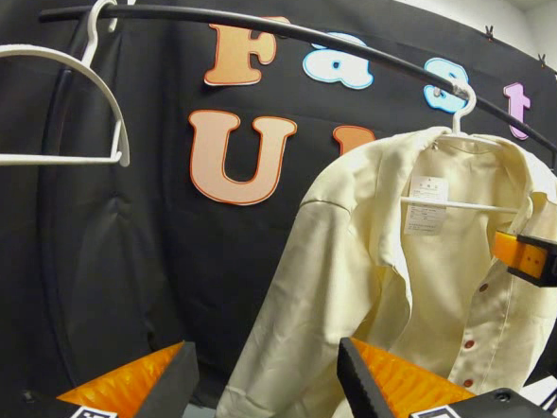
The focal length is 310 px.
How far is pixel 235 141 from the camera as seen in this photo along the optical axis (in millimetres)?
898

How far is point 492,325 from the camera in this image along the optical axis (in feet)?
0.991

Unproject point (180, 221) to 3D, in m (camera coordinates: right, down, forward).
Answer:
(-0.323, 0.048, 0.957)

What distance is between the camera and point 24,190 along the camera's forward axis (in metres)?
0.499

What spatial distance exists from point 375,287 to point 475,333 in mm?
168

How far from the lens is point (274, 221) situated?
0.921 metres

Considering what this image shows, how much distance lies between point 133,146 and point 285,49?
615mm

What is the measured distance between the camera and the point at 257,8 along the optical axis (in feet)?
2.858

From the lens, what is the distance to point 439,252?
14.63 inches

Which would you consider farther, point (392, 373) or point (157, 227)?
point (157, 227)

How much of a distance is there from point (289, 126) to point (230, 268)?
54.1cm

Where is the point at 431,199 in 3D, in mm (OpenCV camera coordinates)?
(202, -15, 363)

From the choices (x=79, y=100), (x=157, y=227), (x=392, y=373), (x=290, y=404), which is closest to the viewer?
(x=392, y=373)

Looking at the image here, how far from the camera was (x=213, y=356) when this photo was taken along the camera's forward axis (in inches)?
39.77

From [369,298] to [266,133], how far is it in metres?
0.651

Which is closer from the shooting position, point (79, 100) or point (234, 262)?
point (79, 100)

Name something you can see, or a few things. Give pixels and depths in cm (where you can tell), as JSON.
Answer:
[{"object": "cream shirt", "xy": [410, 290]}, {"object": "black rail", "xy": [252, 23], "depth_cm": 25.8}]

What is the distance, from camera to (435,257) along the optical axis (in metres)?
0.374
